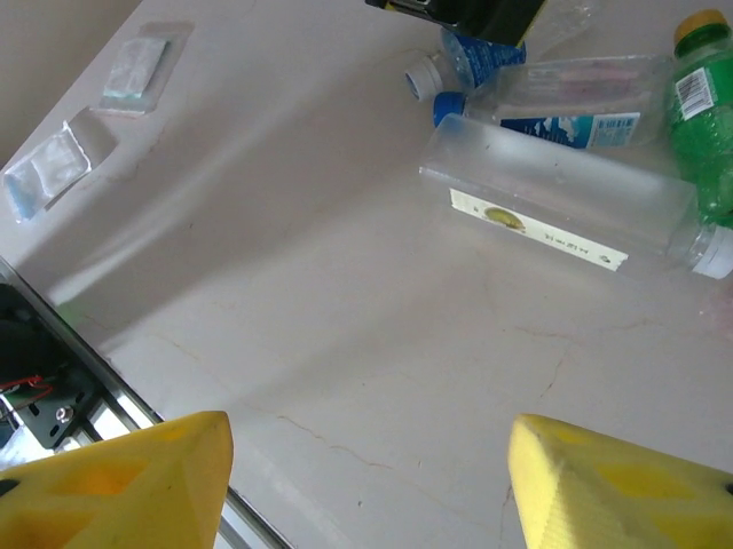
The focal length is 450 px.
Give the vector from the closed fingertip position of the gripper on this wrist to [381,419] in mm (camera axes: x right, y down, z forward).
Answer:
(11, 71, 232)

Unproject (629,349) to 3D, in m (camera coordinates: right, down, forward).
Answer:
(0.175, 0.050, 0.295)

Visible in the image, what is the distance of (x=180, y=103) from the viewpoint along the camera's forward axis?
505mm

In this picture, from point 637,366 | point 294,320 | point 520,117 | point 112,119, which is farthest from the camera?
point 112,119

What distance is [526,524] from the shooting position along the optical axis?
0.281 feet

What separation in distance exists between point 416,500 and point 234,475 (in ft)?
0.46

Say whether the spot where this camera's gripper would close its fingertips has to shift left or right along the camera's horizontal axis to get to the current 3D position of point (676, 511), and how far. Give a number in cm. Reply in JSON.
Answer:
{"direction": "right", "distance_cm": 4.0}

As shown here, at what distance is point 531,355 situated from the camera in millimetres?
311

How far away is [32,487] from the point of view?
62mm

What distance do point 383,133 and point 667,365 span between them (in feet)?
0.94

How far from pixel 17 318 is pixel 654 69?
59.5 cm

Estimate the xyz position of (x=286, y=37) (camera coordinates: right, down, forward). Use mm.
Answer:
(-85, -262, 492)

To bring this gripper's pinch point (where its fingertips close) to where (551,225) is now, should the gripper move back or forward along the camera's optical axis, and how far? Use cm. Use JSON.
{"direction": "forward", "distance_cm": 20.0}

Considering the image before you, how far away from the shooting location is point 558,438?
0.08 meters

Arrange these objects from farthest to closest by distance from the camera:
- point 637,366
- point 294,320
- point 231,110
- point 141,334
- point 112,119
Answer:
point 112,119 > point 231,110 > point 141,334 > point 294,320 > point 637,366

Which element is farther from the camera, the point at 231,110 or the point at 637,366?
the point at 231,110

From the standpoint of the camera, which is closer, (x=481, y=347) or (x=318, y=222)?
(x=481, y=347)

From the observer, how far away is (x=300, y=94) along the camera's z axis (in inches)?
17.99

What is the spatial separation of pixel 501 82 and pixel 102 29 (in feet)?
1.92

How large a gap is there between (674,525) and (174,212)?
1.534 ft

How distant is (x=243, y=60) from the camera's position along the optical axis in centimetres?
49.9

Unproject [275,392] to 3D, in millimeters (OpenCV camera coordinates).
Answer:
(-70, 94, 357)

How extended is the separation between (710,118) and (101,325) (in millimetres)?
516

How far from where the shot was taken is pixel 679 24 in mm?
362

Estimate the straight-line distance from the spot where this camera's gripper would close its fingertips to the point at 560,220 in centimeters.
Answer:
24.3

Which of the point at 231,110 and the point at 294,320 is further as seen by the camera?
the point at 231,110

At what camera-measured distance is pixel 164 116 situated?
19.94 inches
